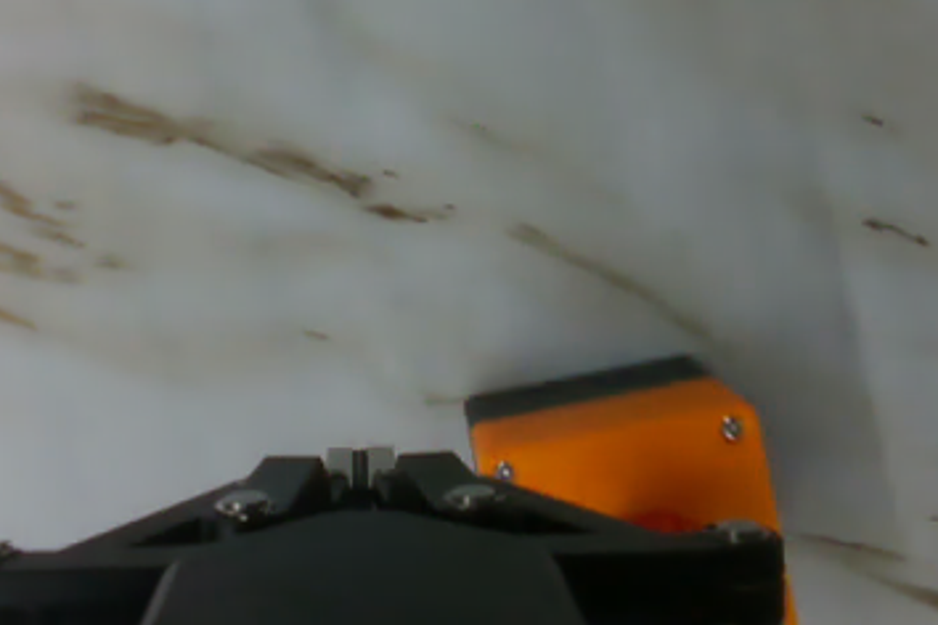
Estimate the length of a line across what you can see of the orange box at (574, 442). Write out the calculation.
Physical span ≈ 8.1 cm
Endpoints: (469, 440), (763, 446)
Span in the image = √((763 − 469)² + (446 − 440)²) = 294 px
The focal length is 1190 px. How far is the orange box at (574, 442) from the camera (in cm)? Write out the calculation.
Depth = focal length × physical span / span in the image = 1190 × 8.1 / 294 = 32.8 cm
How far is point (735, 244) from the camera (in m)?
0.386
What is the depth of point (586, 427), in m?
0.333
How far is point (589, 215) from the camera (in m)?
0.385
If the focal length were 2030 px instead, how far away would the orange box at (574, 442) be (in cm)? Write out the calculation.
Depth = focal length × physical span / span in the image = 2030 × 8.1 / 294 = 55.9 cm
